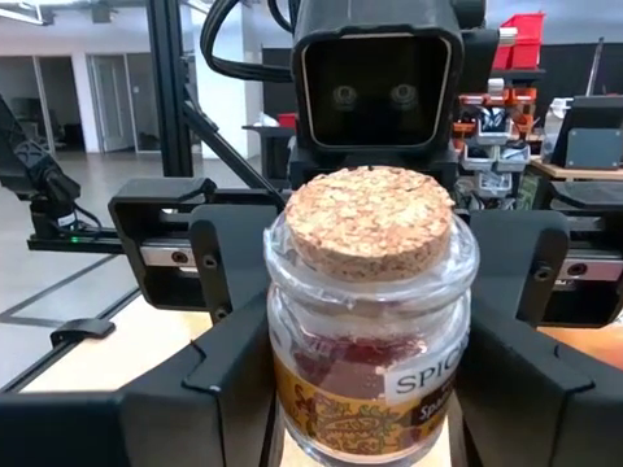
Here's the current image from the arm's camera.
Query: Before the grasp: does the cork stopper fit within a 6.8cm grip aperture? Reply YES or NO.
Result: YES.
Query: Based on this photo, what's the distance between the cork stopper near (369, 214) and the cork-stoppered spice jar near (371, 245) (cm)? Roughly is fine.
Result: 1cm.
